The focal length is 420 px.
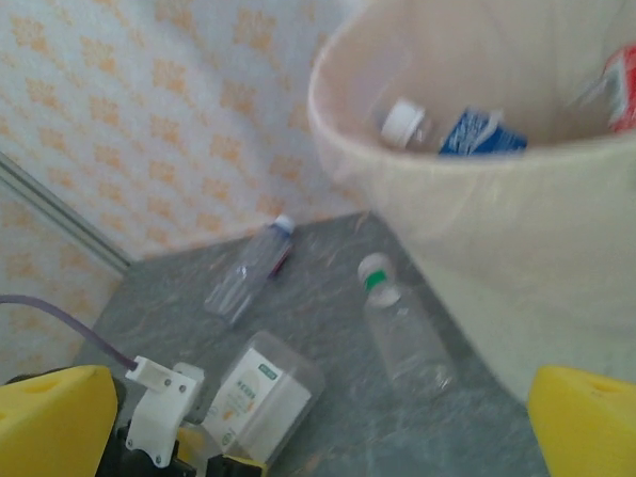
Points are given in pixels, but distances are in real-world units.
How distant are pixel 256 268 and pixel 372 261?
0.19m

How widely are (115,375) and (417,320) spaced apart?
0.51 m

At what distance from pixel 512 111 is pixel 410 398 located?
279mm

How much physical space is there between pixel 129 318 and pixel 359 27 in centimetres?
65.9

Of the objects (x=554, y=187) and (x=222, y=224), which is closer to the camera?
(x=554, y=187)

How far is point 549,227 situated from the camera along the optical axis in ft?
0.45

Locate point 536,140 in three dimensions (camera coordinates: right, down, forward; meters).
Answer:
(0.192, -0.086, 0.361)

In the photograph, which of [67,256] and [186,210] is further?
[67,256]

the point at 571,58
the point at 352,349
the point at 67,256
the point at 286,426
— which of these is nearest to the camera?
the point at 571,58

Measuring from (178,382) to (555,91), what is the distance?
398 millimetres

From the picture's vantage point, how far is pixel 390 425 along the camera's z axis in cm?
39.6

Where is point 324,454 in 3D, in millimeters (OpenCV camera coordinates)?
(7, 211, 411)

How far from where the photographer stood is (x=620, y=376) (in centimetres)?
21.5

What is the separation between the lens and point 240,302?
0.58 meters

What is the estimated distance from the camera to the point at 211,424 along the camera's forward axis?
40.4cm

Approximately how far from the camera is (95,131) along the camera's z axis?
0.65 m

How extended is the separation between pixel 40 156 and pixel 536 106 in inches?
30.14

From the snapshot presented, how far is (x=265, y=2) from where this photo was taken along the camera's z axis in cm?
44.0

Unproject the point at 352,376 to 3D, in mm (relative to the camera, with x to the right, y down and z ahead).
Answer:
(37, 147, 450)

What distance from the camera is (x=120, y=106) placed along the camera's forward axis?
1.951ft

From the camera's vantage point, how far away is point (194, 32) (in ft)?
1.59

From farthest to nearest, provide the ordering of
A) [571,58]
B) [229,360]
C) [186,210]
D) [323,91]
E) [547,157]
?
[186,210] → [229,360] → [571,58] → [323,91] → [547,157]

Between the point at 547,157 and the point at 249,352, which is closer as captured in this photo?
the point at 547,157
